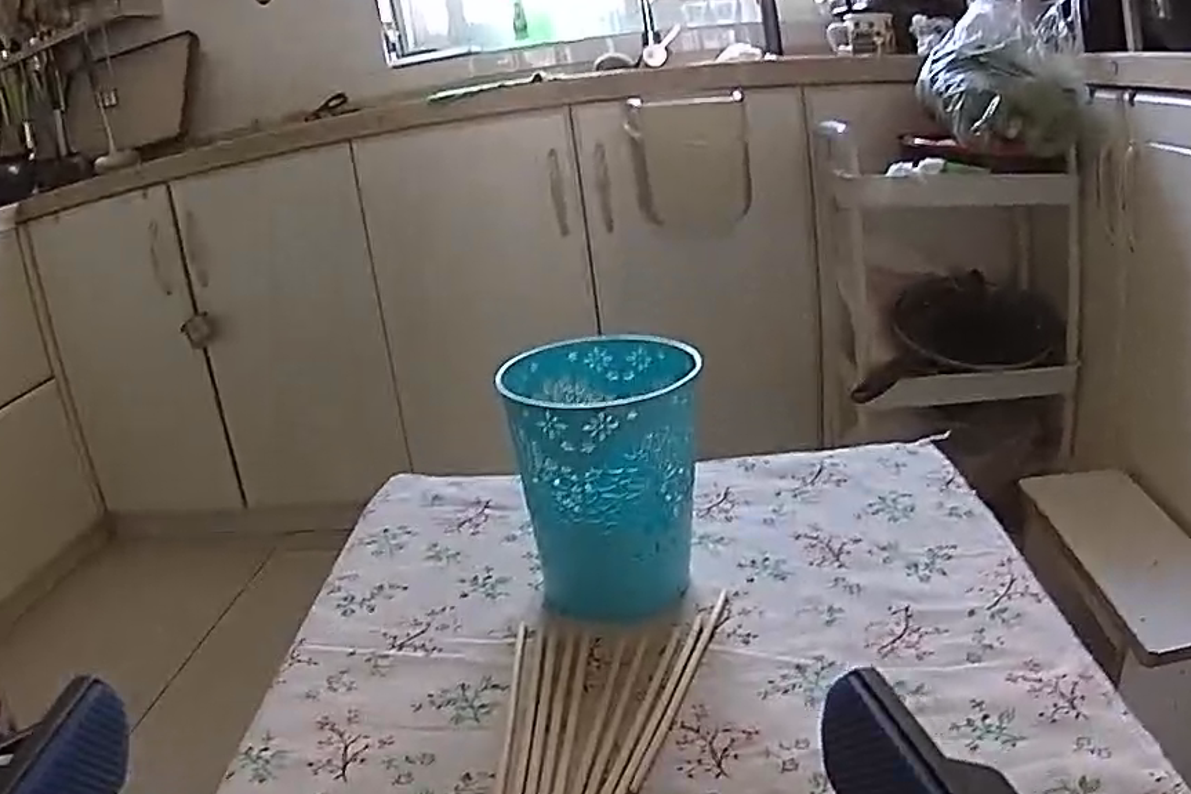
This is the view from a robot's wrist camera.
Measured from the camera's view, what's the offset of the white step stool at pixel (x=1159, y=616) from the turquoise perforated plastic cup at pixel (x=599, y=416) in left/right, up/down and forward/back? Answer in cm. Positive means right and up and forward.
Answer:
[59, -18, 13]
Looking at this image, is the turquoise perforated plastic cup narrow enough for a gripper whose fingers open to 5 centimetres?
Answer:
No
